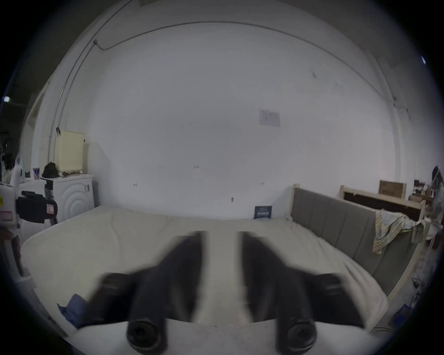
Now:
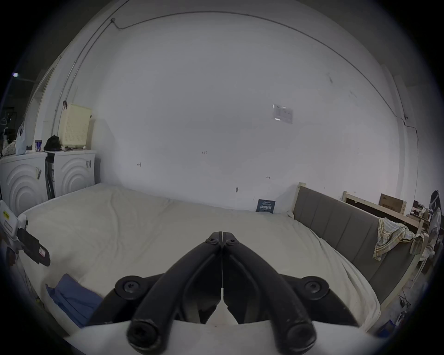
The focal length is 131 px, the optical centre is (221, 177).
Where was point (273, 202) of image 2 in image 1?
[270, 207]
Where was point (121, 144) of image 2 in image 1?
[116, 165]
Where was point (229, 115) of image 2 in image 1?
[216, 127]
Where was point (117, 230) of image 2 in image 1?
[119, 250]
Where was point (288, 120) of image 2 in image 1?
[275, 124]
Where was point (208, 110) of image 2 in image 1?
[195, 124]
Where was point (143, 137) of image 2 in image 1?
[137, 158]
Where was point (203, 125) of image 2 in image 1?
[192, 140]
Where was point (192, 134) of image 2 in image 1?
[182, 150]
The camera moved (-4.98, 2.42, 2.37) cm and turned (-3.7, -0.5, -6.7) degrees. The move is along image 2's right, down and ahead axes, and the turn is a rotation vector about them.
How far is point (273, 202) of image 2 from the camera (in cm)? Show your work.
In image 1: (270, 207)
Lens distortion: small
Corrected for the turn = (270, 207) rotated by (3.7, 0.5, 6.7) degrees = (267, 204)
Disparity in x = 267 - 273 = -6 px, too small to triangulate
Depth by eye: about 120.5 cm
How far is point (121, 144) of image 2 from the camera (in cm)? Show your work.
In image 1: (116, 165)
Lens distortion: too large to triangulate
Depth by eye: about 110.1 cm
